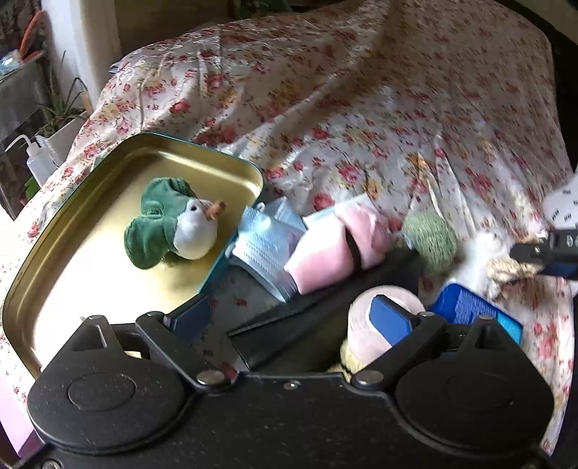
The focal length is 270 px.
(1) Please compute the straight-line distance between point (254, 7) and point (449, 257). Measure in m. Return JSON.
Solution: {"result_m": 0.790}
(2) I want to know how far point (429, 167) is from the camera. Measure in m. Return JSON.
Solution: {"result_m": 0.314}
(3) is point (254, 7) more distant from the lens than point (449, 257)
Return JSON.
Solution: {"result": true}
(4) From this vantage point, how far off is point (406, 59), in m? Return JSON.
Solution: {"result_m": 0.512}
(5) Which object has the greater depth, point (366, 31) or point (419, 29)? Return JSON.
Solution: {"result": "point (419, 29)"}
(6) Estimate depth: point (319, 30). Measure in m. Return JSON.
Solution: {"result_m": 0.475}
